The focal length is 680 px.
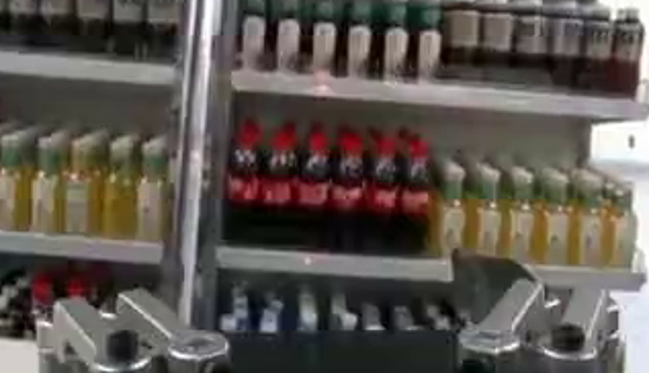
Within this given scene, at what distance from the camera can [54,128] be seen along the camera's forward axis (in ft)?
5.15

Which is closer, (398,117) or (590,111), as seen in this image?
(590,111)

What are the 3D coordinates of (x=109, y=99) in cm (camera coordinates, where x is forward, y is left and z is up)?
(165.6, 53.4, 21.6)

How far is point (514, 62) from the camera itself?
4.766 feet

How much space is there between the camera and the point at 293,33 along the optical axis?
140.1 centimetres

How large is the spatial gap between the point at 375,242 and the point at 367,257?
69 mm

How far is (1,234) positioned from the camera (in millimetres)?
1347

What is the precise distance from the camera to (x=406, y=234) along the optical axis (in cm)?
145.6

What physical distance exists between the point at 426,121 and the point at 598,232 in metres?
0.50

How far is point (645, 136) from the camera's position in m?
1.92

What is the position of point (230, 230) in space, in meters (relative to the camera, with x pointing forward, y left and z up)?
(1.422, 0.197, -0.090)

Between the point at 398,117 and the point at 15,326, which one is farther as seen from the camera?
the point at 398,117

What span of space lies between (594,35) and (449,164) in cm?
41.3

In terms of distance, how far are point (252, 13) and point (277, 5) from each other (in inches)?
2.20

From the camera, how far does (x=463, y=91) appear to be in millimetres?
1390

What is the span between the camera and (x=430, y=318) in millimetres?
1526

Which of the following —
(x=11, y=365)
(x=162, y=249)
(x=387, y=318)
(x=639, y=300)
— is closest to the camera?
(x=11, y=365)

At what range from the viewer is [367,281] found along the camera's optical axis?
5.417ft

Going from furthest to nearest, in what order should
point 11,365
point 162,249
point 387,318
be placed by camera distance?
point 387,318 → point 162,249 → point 11,365

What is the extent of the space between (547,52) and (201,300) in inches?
34.80

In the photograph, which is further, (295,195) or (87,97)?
(87,97)

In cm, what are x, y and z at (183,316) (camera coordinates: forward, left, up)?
(132.9, 27.4, -24.9)

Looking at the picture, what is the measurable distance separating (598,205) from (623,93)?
0.843 feet
